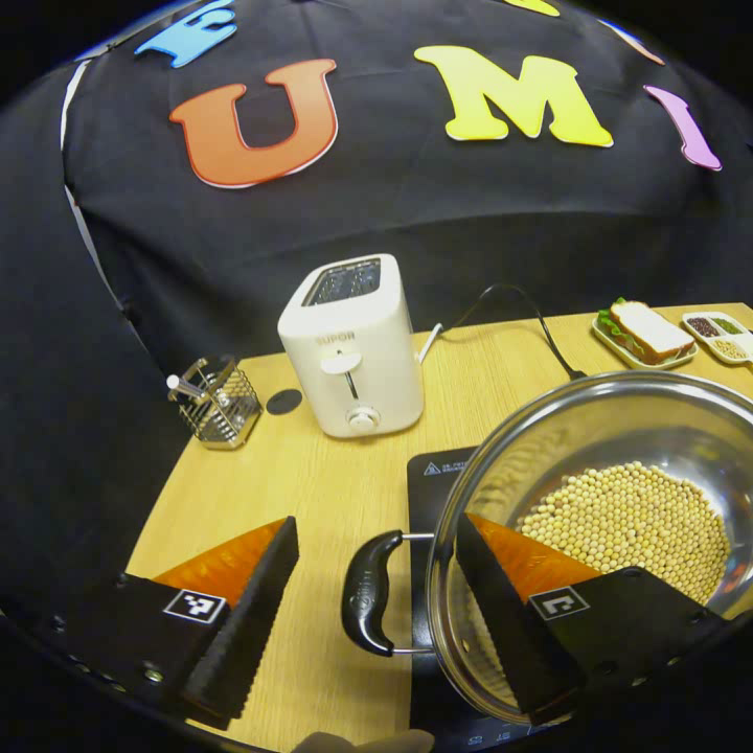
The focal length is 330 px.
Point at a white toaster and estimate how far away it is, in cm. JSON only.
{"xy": [355, 345], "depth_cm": 28.0}
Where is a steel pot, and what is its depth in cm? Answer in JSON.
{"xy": [657, 417], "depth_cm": 17.9}
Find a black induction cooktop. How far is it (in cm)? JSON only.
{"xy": [438, 475], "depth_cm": 24.9}
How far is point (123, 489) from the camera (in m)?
0.49
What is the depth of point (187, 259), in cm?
48.0
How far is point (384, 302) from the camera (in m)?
0.28
